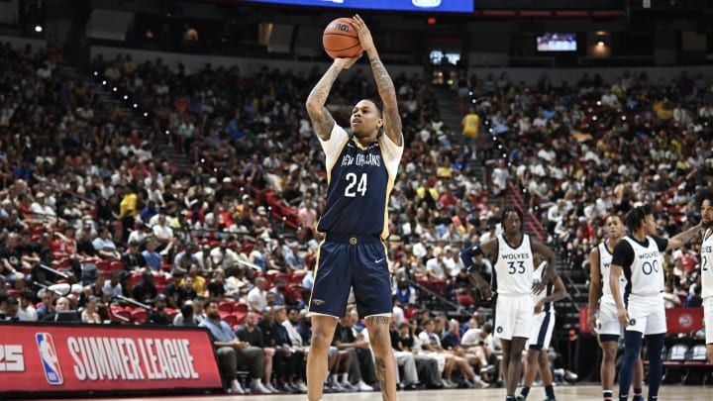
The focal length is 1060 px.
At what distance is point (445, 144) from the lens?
105ft

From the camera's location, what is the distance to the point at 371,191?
764 centimetres

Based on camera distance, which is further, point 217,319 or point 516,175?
point 516,175

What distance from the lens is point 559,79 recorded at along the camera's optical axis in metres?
37.6

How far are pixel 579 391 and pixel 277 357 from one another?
4844 millimetres

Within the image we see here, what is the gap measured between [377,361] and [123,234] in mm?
14163

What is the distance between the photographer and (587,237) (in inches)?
1003

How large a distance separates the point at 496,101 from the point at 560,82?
3717 mm

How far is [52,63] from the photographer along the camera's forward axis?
29734mm

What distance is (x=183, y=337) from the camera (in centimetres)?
1582

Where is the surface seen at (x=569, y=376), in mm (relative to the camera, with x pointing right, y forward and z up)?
(4136, 20594, -3416)

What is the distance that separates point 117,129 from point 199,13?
7566 millimetres

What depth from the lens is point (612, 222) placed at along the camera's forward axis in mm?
11828

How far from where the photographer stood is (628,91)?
35938 mm

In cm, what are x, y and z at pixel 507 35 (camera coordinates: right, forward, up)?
(549, 3862, 601)

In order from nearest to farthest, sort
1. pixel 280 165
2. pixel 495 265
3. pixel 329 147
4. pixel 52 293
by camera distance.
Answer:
pixel 329 147 < pixel 495 265 < pixel 52 293 < pixel 280 165

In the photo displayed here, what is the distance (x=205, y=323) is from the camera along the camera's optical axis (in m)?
16.6

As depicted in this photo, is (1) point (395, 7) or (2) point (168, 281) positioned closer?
(2) point (168, 281)

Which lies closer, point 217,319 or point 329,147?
point 329,147

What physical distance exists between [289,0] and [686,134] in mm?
12699

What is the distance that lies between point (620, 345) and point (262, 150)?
42.0 feet

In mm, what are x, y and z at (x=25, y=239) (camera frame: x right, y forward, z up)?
(-5558, 17828, -648)

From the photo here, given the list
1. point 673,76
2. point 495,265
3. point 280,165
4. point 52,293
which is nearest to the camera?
point 495,265
